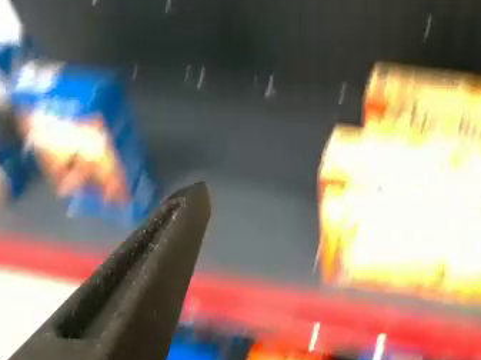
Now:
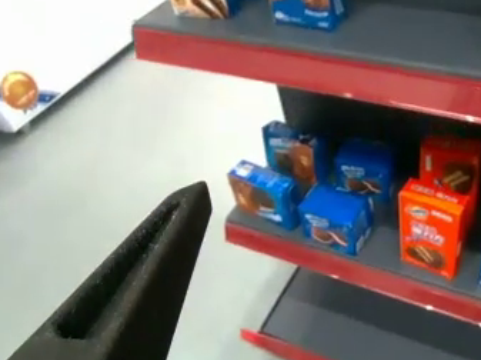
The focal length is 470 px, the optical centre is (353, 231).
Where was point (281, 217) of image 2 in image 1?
out of view
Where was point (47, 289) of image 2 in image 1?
out of view
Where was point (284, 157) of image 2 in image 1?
hidden
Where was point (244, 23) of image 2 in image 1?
[29, 215]
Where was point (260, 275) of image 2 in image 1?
out of view
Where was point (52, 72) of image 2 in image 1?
out of view
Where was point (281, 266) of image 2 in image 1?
out of view
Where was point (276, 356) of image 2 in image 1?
out of view
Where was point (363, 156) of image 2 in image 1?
hidden
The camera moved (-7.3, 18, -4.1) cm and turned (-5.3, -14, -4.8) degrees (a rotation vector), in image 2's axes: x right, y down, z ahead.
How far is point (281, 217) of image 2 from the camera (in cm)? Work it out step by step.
In image 1: out of view, so can't triangulate
Depth by eye ~ 92.2 cm
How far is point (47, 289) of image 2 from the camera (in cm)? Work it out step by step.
In image 1: out of view, so can't triangulate
Depth by eye ~ 157.7 cm
